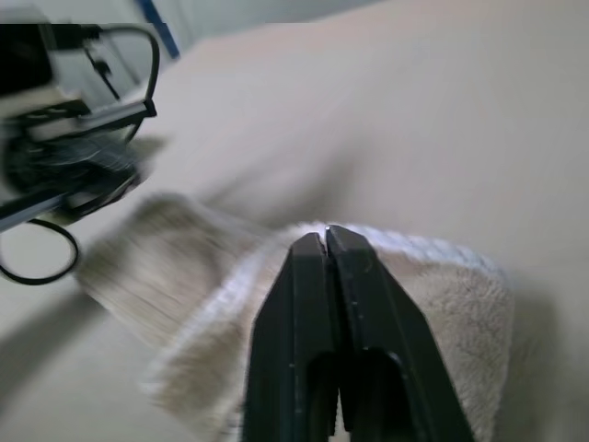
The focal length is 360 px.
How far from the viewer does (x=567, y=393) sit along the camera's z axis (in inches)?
5.19

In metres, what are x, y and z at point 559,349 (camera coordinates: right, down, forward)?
(0.103, 0.050, 0.139)

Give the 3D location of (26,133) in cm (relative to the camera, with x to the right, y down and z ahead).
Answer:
(-13.7, -4.5, 18.5)

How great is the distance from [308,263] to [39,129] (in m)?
0.186

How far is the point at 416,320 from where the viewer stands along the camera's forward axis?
64mm

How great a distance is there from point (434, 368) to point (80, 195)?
0.659 ft

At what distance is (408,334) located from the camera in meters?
0.061

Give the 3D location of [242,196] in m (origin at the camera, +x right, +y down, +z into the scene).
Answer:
(-0.041, -0.020, 0.306)

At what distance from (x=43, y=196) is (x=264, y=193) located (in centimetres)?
15.4

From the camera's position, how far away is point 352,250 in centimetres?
7.8

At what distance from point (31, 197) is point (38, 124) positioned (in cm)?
3.8

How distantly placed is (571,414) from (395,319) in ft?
0.382

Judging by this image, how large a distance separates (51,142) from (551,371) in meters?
0.252

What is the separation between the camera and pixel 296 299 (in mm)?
65

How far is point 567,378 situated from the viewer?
13.4 cm

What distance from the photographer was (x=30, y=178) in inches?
7.40

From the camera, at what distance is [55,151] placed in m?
0.192

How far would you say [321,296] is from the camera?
66mm
